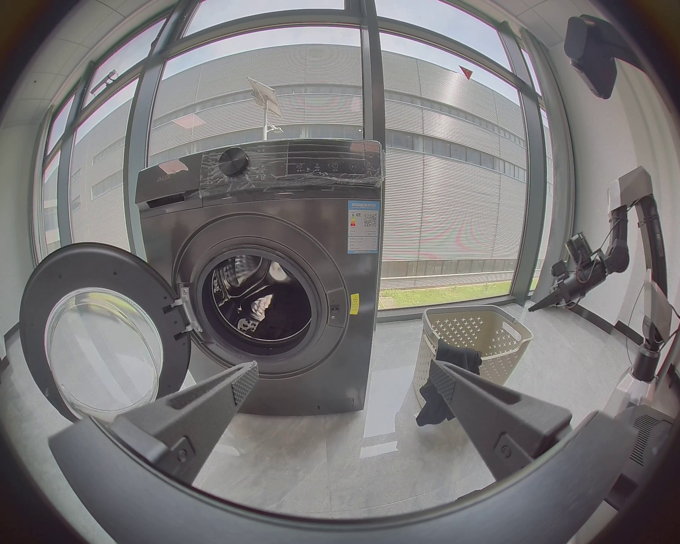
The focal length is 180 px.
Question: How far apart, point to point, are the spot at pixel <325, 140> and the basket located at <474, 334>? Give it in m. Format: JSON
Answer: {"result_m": 0.883}

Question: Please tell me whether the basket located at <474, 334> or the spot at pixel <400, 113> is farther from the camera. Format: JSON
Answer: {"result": "spot at pixel <400, 113>"}

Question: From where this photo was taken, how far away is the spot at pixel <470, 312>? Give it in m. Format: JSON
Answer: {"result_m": 0.641}

